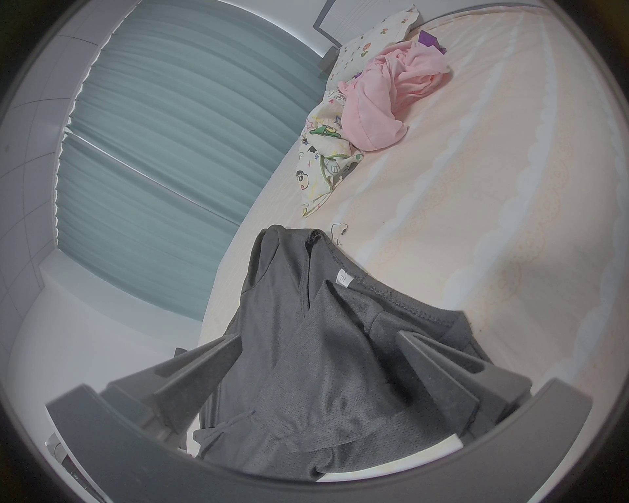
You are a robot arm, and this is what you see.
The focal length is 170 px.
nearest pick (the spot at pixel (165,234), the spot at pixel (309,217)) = spot at pixel (309,217)
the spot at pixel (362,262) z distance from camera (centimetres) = 14.9
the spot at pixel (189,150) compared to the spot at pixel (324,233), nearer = spot at pixel (324,233)
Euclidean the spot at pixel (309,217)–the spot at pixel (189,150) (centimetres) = 160.1
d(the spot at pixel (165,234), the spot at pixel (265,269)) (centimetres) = 187.7
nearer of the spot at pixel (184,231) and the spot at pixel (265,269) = spot at pixel (265,269)
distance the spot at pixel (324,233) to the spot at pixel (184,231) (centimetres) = 191.6
